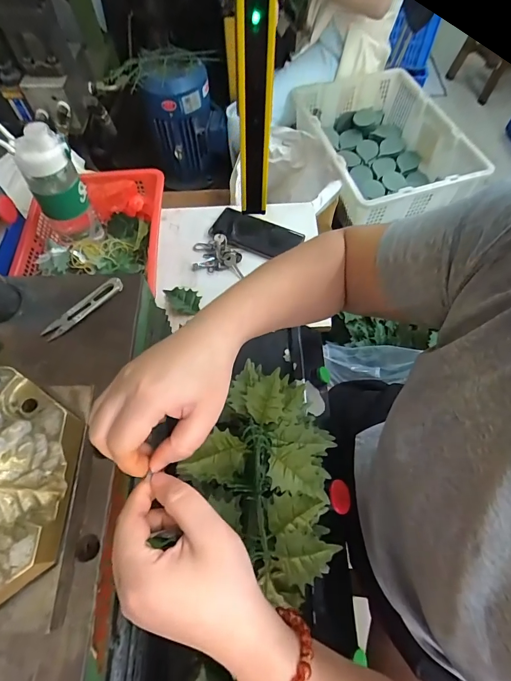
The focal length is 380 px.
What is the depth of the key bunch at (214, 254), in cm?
65.6
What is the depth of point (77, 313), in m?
0.42
